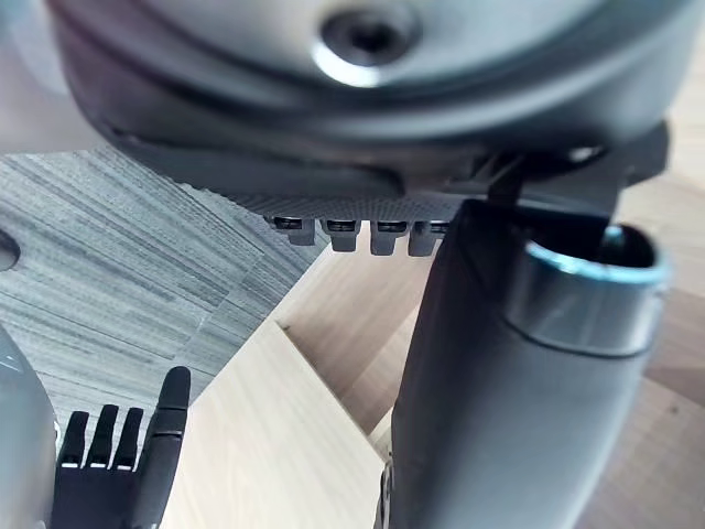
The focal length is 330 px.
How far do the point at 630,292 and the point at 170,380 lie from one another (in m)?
0.30

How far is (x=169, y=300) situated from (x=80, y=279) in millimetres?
149

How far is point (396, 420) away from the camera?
0.07m

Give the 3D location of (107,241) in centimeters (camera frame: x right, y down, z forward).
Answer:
(-46.8, -7.6, 59.5)

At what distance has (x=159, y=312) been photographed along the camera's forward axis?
698 mm

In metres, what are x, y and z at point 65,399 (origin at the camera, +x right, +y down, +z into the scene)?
(-0.619, 0.238, 0.673)

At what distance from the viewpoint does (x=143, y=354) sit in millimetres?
718

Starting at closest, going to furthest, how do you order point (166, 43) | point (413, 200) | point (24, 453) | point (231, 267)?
point (166, 43), point (413, 200), point (24, 453), point (231, 267)

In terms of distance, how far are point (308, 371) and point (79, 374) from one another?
471mm

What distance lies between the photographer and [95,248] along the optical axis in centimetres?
59.0

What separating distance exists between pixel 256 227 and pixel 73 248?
1.038 ft

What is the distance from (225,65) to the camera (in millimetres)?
41

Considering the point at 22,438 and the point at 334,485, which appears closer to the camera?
the point at 22,438

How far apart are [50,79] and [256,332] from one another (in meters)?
0.70

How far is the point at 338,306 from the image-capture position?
2.819 feet

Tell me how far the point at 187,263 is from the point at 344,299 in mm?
367

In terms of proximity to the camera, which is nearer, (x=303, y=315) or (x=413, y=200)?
(x=413, y=200)

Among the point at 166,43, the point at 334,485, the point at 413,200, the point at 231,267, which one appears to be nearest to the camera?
the point at 166,43

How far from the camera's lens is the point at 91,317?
63.4cm

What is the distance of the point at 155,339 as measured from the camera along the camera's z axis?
2.354ft

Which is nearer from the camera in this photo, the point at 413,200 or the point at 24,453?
the point at 413,200

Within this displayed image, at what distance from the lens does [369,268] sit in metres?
0.86

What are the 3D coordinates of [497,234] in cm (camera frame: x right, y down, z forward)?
(1.9, -0.7, 4.7)
